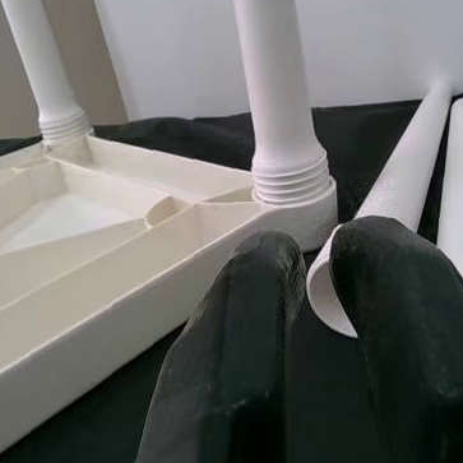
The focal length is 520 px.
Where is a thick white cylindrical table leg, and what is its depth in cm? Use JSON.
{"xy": [61, 120], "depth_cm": 48.5}
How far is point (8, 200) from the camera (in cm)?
41.6
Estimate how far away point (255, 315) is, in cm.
6.8
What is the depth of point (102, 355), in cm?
21.6
